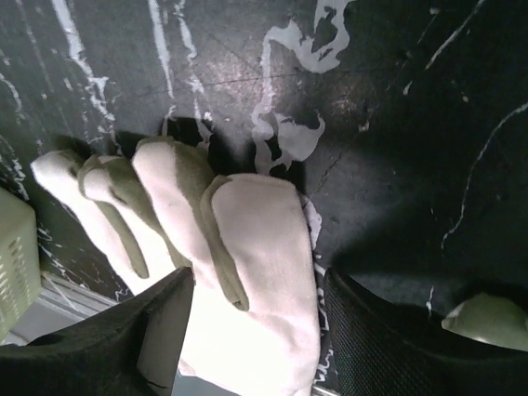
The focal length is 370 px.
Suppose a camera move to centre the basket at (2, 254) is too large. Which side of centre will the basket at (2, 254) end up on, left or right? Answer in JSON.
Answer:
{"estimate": "right"}
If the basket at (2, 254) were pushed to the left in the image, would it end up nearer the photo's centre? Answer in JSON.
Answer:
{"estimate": "no"}
